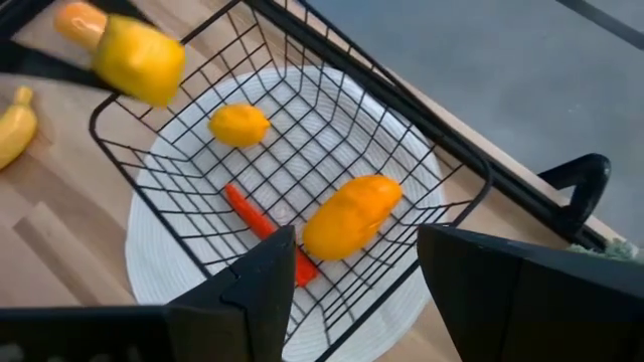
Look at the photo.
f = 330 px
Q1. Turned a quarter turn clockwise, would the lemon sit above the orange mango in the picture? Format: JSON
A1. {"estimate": "yes"}

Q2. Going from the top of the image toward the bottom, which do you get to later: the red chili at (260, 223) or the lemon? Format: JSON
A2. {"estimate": "the red chili"}

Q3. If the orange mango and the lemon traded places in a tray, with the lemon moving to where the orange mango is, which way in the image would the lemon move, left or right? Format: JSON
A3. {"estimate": "right"}

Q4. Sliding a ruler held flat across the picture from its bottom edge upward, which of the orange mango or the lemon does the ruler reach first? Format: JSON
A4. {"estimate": "the orange mango"}

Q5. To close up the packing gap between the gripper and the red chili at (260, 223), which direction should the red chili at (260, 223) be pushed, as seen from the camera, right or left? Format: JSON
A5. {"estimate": "right"}

